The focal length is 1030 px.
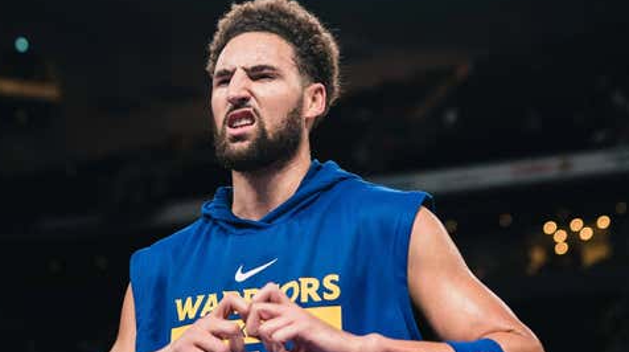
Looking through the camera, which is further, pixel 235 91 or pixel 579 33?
pixel 579 33

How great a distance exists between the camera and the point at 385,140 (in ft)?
50.5

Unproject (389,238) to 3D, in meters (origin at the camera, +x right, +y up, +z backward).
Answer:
(0.15, -0.13, -2.11)

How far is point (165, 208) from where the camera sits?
1579 centimetres

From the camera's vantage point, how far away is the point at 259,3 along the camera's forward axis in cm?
244

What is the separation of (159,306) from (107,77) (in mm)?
16909

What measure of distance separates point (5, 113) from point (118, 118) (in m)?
2.07

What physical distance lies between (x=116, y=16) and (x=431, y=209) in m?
16.9

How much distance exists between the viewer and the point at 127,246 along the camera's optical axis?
16732 millimetres

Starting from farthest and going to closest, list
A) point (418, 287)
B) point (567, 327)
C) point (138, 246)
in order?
point (138, 246), point (567, 327), point (418, 287)

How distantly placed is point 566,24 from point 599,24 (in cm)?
66

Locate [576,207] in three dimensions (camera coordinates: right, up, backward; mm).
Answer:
(3757, -447, -14867)

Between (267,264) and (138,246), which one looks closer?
(267,264)

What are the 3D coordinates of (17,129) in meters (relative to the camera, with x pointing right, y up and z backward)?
(-5.45, 0.86, -18.76)

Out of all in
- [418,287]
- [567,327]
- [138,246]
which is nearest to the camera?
[418,287]

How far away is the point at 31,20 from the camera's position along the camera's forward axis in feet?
58.5

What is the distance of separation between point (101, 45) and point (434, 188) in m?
7.27

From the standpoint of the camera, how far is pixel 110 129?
18.8 m

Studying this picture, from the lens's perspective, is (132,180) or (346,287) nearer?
(346,287)

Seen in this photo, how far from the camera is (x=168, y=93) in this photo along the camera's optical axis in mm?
18942

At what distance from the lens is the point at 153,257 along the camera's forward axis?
94.0 inches

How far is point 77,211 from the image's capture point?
54.3ft

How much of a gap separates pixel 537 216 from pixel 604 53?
2.93 meters
